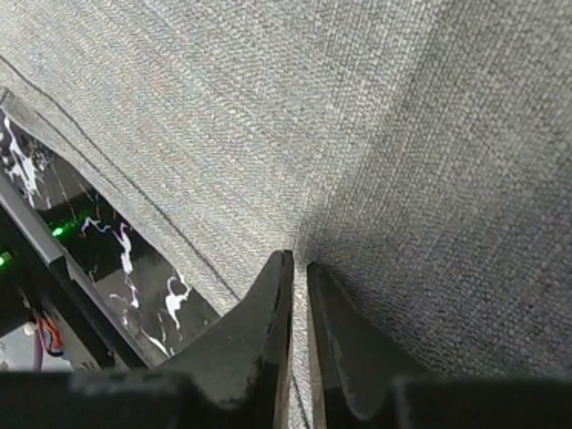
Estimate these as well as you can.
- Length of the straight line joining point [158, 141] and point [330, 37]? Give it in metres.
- 0.084 m
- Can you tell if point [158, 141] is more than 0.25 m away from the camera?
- no
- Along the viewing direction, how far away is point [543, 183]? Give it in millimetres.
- 89 mm
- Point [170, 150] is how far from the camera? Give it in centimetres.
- 17.5 cm
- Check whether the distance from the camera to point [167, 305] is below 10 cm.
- no
